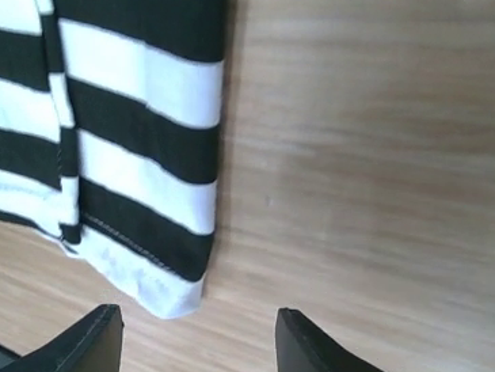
How much farther forward along the tool axis is the striped cloth seen at 50,54 than the fingertips, in cm?
about 8.3cm
For alignment with the striped cloth seen at 50,54, what lateral step should the arm take, in cm?
left 5.0cm
